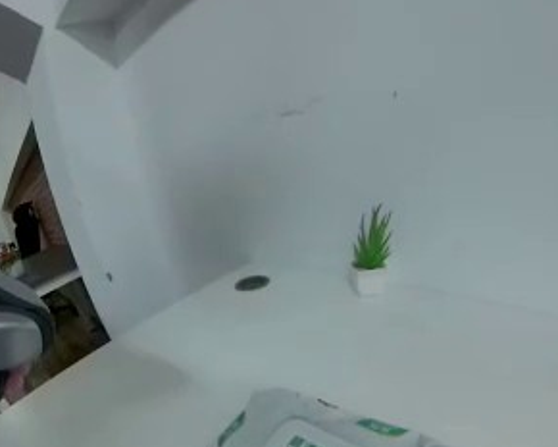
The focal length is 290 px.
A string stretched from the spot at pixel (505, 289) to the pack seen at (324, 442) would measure 14.1 inches.
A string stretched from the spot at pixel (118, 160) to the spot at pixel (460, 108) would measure 33.9 inches.
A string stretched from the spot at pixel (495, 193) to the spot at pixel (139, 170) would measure 35.7 inches.
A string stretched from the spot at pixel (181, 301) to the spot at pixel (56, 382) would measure 10.1 inches.
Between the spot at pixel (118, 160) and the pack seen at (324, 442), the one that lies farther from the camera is the spot at pixel (118, 160).
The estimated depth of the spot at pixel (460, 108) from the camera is 13.7 inches.
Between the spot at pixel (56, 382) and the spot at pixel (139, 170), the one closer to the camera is the spot at pixel (56, 382).
